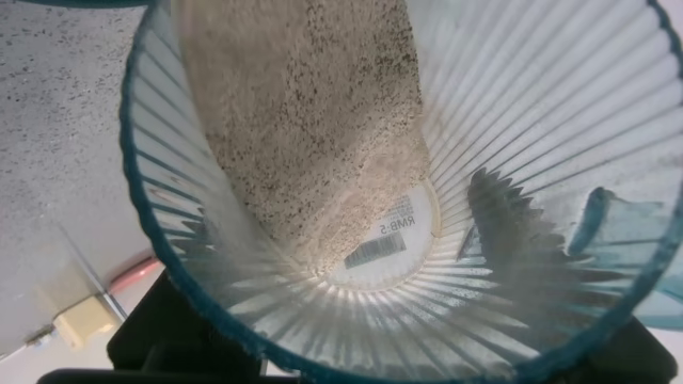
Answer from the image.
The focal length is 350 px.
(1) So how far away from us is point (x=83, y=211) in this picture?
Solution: 439 millimeters
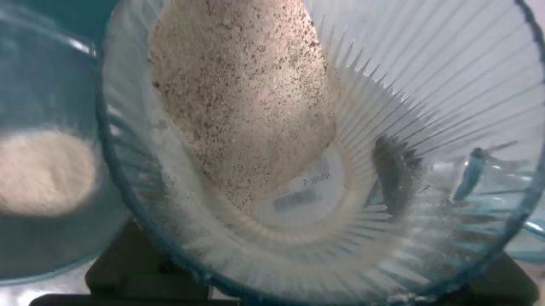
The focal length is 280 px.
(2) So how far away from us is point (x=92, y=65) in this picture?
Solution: 241 millimeters
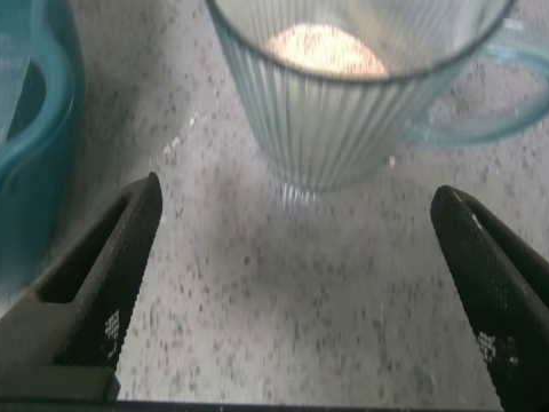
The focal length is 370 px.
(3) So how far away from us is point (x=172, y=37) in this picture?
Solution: 220 millimeters
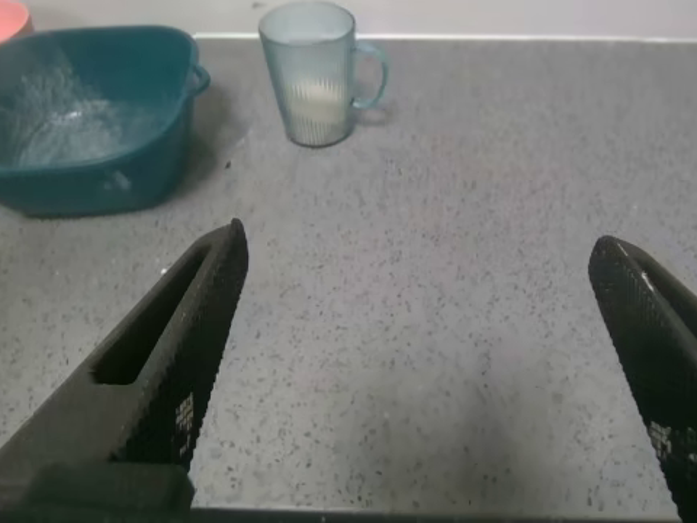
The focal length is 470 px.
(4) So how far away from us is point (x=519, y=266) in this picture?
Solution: 374 millimeters
